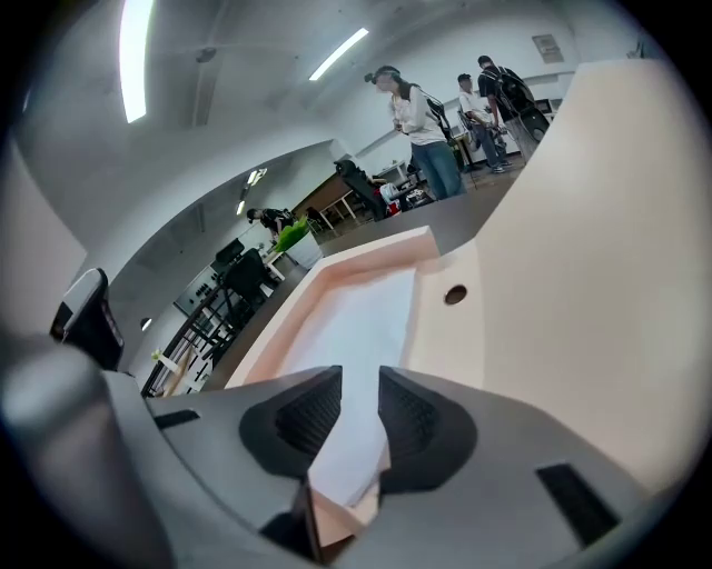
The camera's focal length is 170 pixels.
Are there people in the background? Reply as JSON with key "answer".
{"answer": "yes"}

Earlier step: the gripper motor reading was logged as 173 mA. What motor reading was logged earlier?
The logged gripper motor reading was 173 mA.

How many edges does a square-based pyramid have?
A square-based pyramid has eight edges.

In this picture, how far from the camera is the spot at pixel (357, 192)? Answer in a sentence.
The camera is 130.7 centimeters from the spot at pixel (357, 192).

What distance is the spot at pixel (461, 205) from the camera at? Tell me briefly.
Depth: 31.3 centimeters.

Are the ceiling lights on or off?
Switched on

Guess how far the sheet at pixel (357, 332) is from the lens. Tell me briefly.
20.1 centimeters from the camera.

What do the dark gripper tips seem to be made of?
They seem to be made of black rubber or soft plastic.

